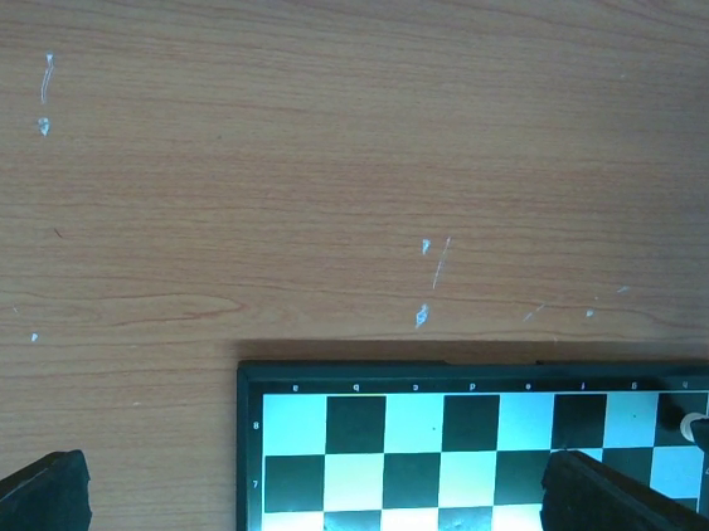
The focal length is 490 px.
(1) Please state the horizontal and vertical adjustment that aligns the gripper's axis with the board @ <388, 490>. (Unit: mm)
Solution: right: 39; down: 129
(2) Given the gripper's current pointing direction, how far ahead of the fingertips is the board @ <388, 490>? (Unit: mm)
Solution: 125
